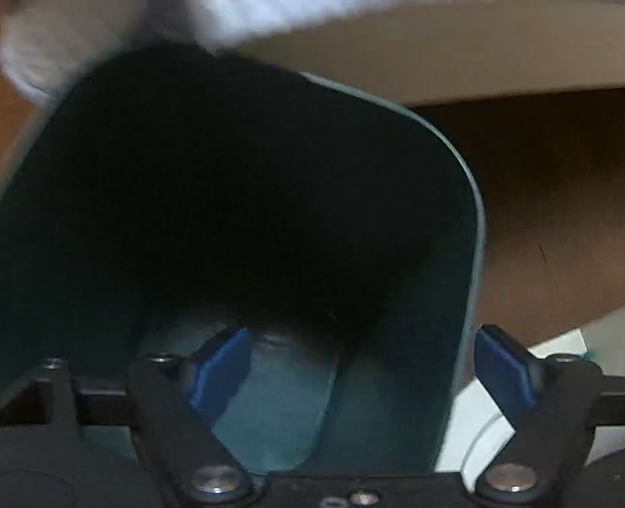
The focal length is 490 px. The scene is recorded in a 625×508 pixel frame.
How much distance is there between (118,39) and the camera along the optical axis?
228 millimetres

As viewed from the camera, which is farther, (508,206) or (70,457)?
(508,206)

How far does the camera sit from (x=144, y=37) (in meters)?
0.226

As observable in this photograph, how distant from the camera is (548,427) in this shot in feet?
0.215

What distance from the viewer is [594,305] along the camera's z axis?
1.687 ft

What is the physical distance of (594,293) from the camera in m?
0.520

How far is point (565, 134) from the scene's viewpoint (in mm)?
593

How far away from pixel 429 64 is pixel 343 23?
0.294ft

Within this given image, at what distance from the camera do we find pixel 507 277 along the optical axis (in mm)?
513

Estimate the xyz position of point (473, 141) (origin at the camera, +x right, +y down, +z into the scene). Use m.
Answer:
(0.192, -0.134, 0.567)

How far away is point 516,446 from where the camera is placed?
6.2cm

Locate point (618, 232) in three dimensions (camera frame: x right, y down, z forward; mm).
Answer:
(388, -22, 554)

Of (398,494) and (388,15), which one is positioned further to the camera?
(388,15)

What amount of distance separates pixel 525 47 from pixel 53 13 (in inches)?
12.63

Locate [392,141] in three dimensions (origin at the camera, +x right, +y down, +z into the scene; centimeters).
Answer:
(3.7, -5.3, 23.0)

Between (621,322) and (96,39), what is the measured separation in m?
0.467

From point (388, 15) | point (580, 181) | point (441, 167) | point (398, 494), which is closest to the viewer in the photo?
point (398, 494)

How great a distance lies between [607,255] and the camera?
54.0 cm

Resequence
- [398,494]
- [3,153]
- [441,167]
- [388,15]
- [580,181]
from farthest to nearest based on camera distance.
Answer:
1. [580,181]
2. [3,153]
3. [388,15]
4. [441,167]
5. [398,494]

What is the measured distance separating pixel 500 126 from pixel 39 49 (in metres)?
0.527

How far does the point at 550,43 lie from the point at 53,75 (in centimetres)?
34.6

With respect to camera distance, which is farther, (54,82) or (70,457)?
(54,82)

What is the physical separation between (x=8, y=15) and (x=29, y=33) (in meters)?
0.019
